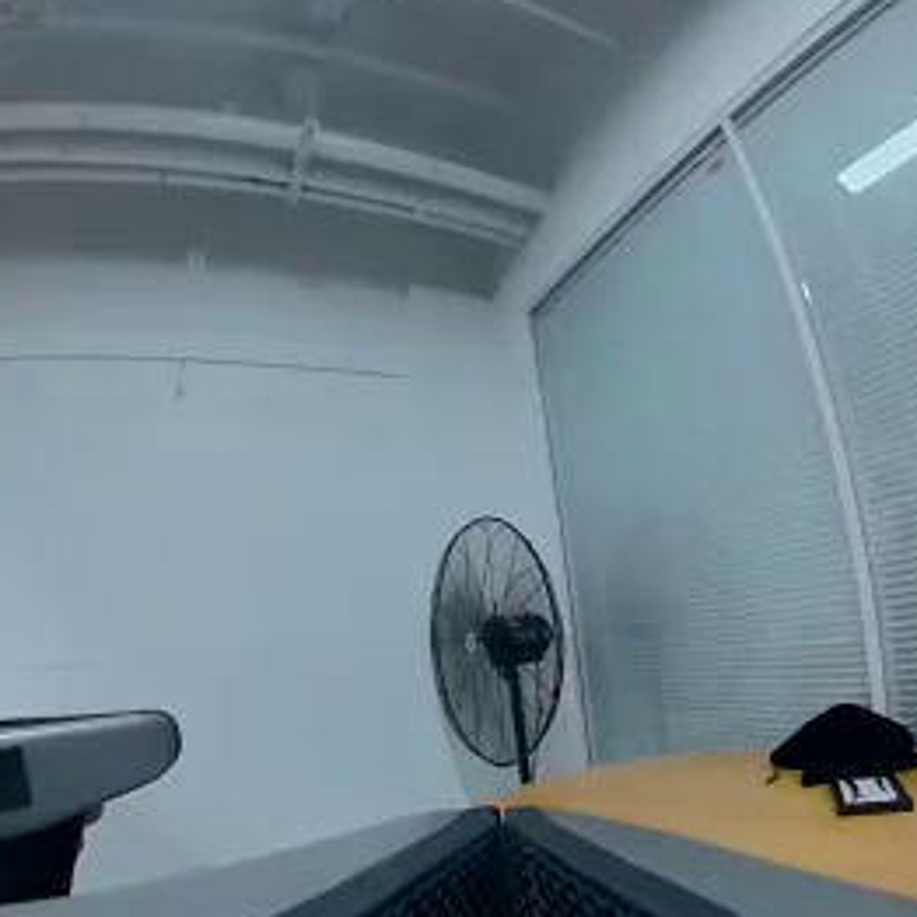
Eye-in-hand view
What's the biggest dimension of the fan at 495,621? Measure in centimetres. Digits only. -> 82
Could you tell me whether the fan at 495,621 would fit into a gap 80 centimetres wide? Reply YES or NO. -> YES
How far off is the fan at 495,621 from whoever took this picture? Measure in centimetres. Digits only. -> 167
